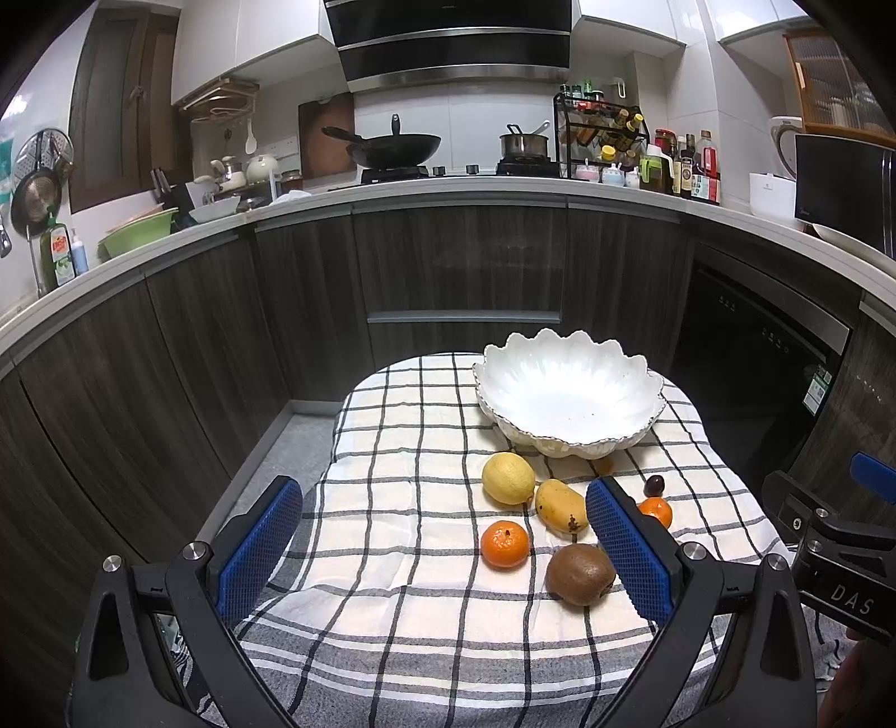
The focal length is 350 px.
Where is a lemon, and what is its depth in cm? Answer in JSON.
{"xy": [508, 477], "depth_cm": 35.2}
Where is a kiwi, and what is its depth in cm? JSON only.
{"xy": [580, 574], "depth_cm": 24.4}
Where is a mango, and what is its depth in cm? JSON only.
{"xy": [561, 505], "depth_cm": 32.4}
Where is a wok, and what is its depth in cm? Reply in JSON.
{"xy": [392, 149], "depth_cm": 90.8}
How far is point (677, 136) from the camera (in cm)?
81.5
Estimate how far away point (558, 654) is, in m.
0.214
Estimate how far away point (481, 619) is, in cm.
25.4
